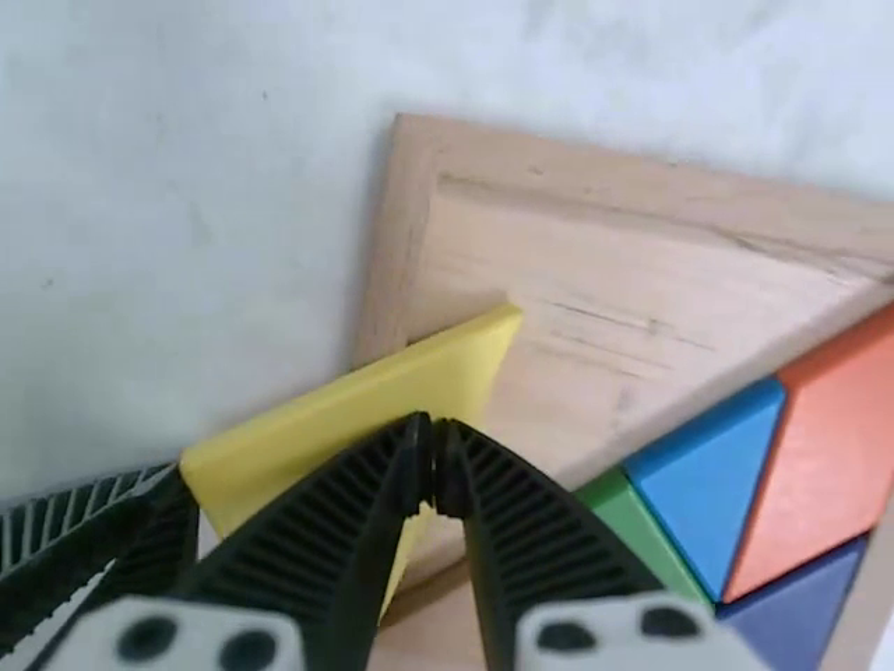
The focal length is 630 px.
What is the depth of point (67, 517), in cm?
12.0
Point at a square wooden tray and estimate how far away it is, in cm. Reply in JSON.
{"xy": [384, 250], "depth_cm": 11.8}
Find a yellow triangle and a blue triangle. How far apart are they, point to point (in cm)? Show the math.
Yellow triangle: pixel (349, 414), depth ~ 11.8 cm
Blue triangle: pixel (706, 474), depth ~ 12.5 cm
Difference in the image plane ~ 7.0 cm
Depth difference = 12.5 - 11.8 = 0.7 cm
Distance = sqrt(difference in the image plane**2 + depth difference**2) = sqrt(7.0**2 + 0.7**2) = 7.0 cm
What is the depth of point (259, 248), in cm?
12.2
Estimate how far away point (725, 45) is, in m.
0.11
